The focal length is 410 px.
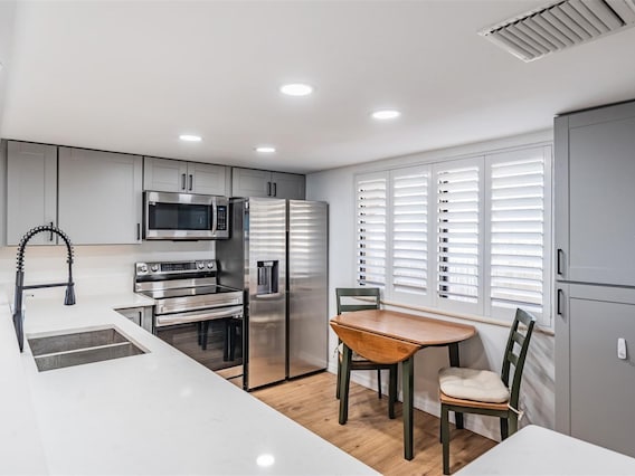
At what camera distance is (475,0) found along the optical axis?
1.17m

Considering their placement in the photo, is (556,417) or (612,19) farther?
(556,417)

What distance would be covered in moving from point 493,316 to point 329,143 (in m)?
1.76

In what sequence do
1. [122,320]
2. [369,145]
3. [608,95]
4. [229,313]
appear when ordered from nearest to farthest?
[608,95]
[122,320]
[369,145]
[229,313]

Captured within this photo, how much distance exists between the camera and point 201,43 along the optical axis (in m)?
1.45

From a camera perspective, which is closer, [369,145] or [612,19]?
[612,19]

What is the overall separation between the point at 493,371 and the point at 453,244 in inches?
38.5

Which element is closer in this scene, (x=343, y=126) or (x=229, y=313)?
(x=343, y=126)

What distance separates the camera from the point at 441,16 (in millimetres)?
1261

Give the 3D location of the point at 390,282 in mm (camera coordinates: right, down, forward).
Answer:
(668, 402, 3766)

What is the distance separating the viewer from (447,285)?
3288 mm

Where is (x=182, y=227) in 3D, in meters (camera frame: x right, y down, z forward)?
(-1.21, -0.10, 3.74)

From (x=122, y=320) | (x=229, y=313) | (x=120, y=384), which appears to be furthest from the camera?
(x=229, y=313)

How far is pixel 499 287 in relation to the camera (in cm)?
298

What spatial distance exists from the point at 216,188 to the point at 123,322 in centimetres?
189

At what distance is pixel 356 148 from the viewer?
3.26 meters

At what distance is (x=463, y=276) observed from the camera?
10.5 feet

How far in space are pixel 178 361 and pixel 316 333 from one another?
2721 mm

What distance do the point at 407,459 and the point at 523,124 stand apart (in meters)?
2.28

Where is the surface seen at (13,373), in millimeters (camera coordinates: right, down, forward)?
(-716, 320, 982)

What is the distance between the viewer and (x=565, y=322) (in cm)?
232

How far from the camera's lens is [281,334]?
407 centimetres

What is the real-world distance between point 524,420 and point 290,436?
7.89 ft
